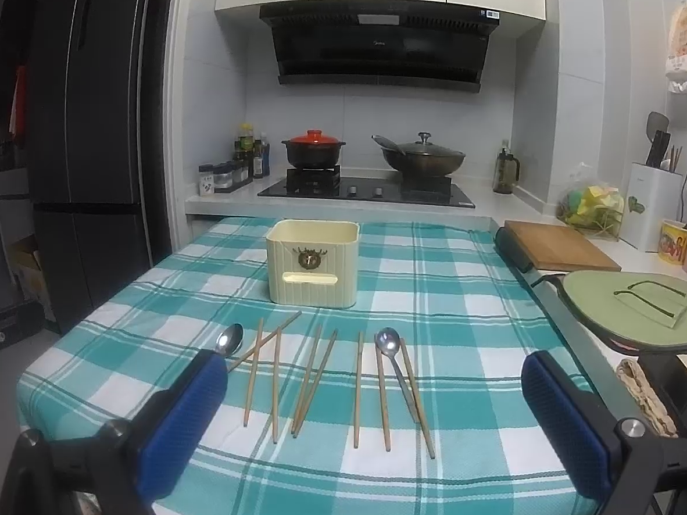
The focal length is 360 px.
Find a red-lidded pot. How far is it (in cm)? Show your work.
Pixel: (312, 149)
Endpoints: (286, 149), (340, 149)
Apparent span = 340 - 286 = 54 px
True span ≈ 20.6 cm
Distance from the camera = focal length × true span / apparent span = 360 × 20.6 / 54 = 137.3 cm
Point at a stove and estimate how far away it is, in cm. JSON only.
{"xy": [303, 183], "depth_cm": 133.4}
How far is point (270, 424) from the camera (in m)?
0.366
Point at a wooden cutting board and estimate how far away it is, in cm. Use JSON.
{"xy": [551, 246], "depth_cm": 76.5}
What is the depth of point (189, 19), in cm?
92.5
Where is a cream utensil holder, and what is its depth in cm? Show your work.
Pixel: (312, 259)
Endpoints: (267, 262), (357, 265)
Apparent span = √((357 - 267)² + (265 - 262)²) = 90 px
True span ≈ 15.9 cm
Distance from the camera = focal length × true span / apparent span = 360 × 15.9 / 90 = 63.6 cm
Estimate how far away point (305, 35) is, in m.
1.256
